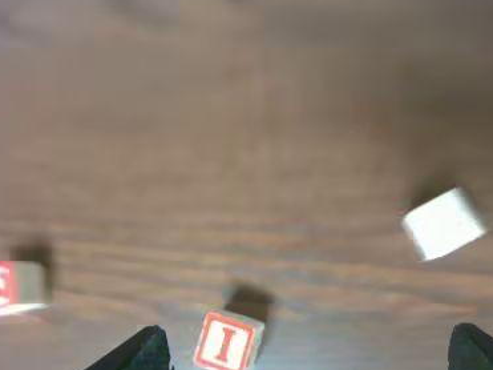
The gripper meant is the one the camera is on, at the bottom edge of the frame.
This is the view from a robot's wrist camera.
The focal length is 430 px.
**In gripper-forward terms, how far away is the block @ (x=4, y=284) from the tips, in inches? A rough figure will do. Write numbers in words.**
Six inches.

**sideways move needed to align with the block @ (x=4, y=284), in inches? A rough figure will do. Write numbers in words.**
Seven inches left.

